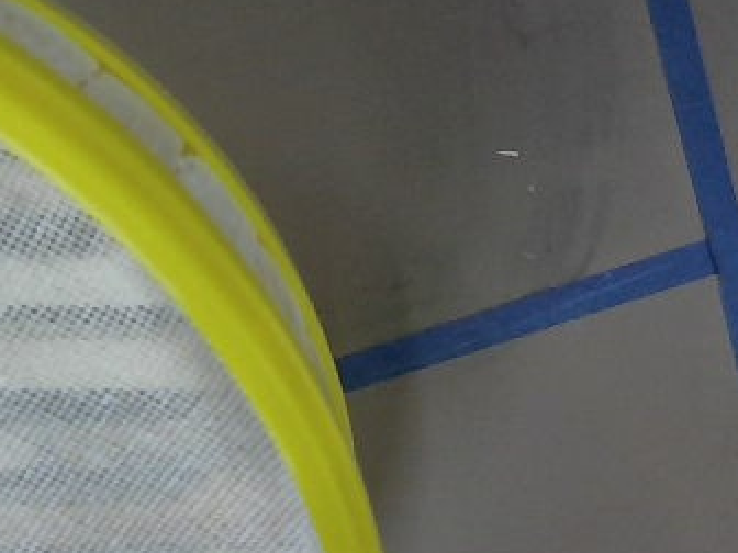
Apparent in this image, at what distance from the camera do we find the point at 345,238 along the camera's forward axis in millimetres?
258

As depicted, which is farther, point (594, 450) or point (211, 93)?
point (594, 450)

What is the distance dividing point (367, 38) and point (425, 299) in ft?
0.222

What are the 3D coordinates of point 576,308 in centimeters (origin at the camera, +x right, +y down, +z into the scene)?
(5.4, 0.8, 26.9)

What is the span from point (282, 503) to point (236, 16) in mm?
131

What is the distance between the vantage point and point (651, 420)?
27.8 centimetres

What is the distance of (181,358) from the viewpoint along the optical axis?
15.1 cm

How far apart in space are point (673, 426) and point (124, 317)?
0.179 meters

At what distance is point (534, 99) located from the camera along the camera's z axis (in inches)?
10.05

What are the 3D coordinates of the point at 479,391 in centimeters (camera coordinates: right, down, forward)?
(2.9, 3.0, 27.1)

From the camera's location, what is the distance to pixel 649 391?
10.87 inches

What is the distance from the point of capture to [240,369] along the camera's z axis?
0.124 metres

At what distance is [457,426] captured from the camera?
10.74 inches

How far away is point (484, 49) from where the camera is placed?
251mm

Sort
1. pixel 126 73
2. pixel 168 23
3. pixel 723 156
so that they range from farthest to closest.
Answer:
pixel 723 156 → pixel 168 23 → pixel 126 73

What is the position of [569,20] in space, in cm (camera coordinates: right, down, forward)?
(4.9, -6.3, 25.2)

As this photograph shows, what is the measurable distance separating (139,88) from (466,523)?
0.593ft

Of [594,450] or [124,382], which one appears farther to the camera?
[594,450]

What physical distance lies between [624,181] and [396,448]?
0.091 meters

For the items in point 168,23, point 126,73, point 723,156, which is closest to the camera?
point 126,73

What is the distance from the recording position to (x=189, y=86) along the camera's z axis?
0.246m

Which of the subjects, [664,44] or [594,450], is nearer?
[664,44]

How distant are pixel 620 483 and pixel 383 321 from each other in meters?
0.080
